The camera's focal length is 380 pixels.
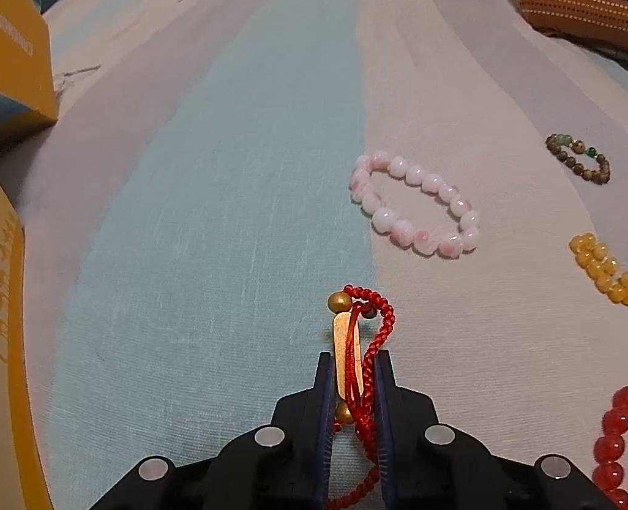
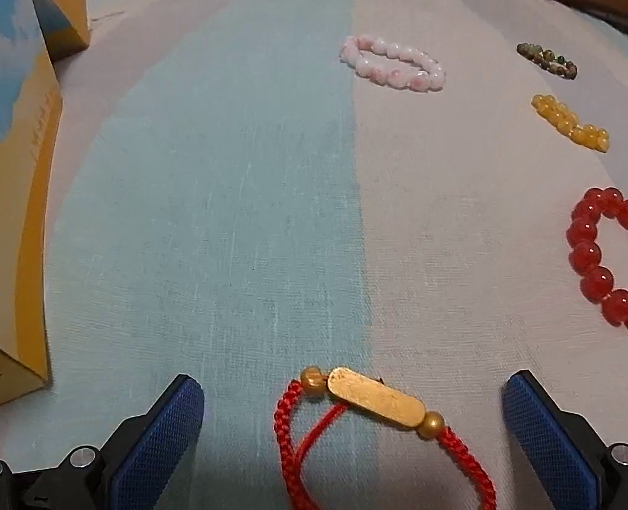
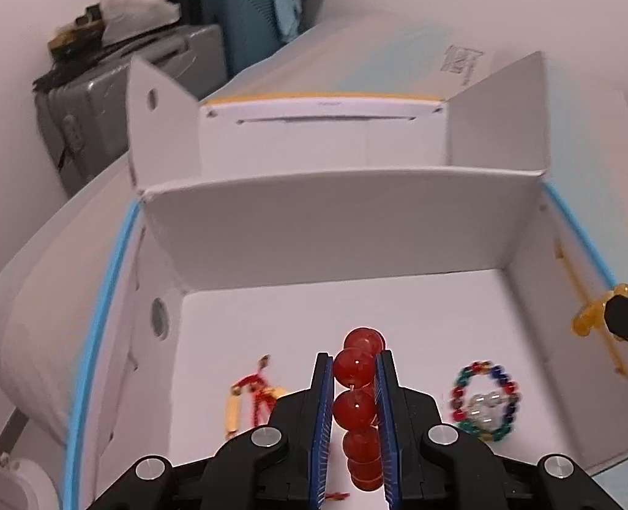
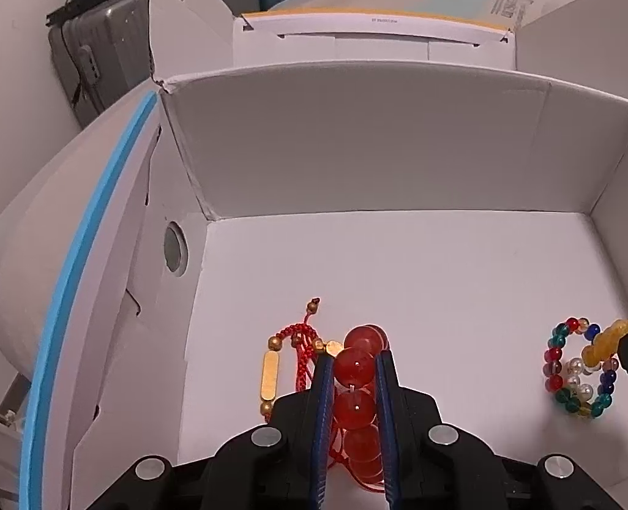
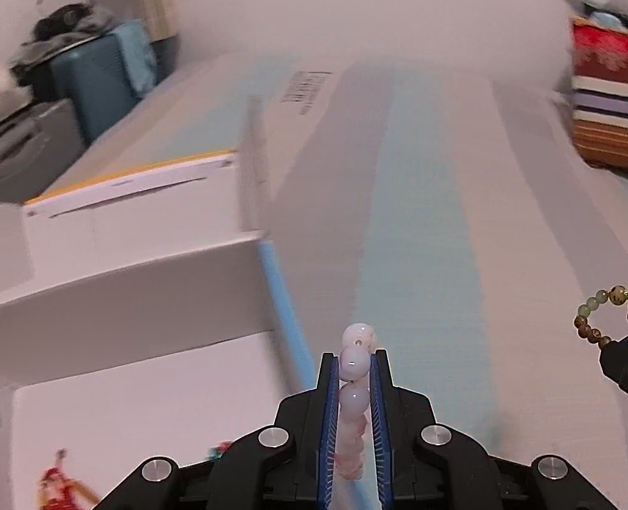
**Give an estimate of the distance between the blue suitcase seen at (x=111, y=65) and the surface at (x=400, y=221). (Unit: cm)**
95.9

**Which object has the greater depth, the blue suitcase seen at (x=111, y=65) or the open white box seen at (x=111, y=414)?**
blue suitcase

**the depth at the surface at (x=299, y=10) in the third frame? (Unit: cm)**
106.5

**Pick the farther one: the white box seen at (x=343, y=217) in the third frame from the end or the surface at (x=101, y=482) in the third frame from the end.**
white box seen at (x=343, y=217) in the third frame from the end

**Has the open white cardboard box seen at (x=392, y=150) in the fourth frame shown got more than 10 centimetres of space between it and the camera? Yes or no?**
yes

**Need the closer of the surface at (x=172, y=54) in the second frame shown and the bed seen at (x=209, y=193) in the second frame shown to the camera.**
bed seen at (x=209, y=193) in the second frame shown

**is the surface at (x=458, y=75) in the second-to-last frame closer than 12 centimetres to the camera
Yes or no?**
no

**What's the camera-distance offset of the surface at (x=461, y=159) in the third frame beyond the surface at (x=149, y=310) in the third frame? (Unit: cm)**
18.4

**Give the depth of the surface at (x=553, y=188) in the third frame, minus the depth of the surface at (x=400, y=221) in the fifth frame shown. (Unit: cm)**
-26.2

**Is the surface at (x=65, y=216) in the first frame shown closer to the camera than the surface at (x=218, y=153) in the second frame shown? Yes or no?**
no

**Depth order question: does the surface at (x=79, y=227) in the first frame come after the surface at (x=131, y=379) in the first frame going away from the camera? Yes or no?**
yes

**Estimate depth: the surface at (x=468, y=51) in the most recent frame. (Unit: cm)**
101.1

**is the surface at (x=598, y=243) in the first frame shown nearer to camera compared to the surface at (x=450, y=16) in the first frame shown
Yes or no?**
yes

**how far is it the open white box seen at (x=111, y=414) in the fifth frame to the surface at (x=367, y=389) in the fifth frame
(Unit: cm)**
30.4

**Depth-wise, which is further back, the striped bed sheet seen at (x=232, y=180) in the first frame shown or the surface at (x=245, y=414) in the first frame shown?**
striped bed sheet seen at (x=232, y=180) in the first frame shown

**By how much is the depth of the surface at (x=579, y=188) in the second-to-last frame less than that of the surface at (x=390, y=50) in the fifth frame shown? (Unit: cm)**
82.2

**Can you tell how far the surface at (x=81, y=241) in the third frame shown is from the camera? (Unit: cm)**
40.9

